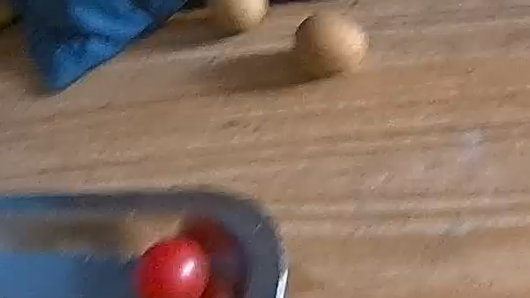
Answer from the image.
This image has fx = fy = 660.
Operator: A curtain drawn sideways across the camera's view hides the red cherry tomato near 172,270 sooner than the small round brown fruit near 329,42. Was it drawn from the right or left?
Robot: left
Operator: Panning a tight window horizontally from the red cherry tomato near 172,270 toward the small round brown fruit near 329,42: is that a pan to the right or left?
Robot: right
